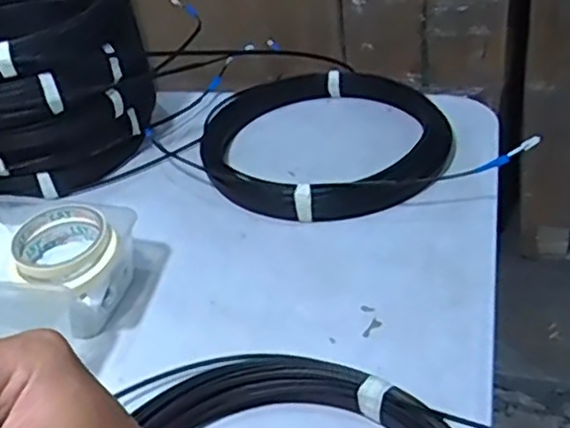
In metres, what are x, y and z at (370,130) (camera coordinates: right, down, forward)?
(0.105, -0.103, 0.847)

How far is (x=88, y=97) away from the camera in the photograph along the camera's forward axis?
746 mm

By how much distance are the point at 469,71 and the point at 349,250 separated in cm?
88.3

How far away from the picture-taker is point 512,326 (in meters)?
1.481

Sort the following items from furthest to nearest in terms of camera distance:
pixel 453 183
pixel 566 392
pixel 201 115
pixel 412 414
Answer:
pixel 566 392 > pixel 201 115 > pixel 453 183 > pixel 412 414

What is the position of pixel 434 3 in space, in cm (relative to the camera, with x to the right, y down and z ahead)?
(29.5, -41.7, 136.1)

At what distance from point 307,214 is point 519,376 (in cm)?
86.7

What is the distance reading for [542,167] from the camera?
151.0cm

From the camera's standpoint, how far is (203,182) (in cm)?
79.9

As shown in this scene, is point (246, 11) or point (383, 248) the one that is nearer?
point (383, 248)

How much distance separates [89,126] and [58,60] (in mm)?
91

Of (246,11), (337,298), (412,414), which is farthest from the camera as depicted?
(246,11)

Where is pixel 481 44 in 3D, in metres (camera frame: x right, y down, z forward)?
(0.393, -0.338, 1.377)

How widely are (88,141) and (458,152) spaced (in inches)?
16.63

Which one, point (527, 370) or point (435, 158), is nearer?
point (435, 158)

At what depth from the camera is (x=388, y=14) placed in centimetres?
140.1

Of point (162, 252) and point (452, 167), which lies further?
point (452, 167)

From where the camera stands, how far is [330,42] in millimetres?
1476

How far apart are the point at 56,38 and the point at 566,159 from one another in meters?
1.154

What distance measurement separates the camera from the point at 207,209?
2.470 ft

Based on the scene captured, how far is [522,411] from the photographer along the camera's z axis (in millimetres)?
1324

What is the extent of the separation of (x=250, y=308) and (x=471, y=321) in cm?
19.4

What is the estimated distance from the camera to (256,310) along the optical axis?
2.036ft
